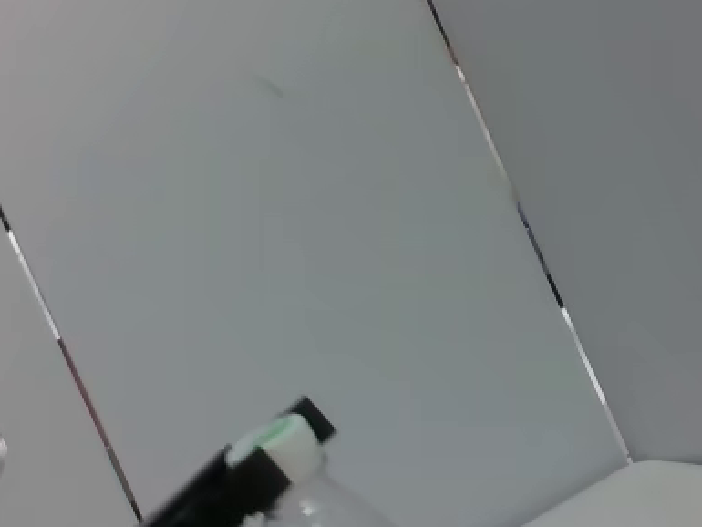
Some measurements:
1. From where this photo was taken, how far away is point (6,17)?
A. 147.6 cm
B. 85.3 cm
B.
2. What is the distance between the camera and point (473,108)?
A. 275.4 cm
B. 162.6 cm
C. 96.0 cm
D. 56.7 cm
C.
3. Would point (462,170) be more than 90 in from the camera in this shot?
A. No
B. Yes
A.
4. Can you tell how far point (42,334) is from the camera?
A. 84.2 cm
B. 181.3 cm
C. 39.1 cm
A.
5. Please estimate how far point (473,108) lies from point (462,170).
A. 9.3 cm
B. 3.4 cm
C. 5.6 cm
C.
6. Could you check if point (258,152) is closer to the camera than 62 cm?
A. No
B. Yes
A.
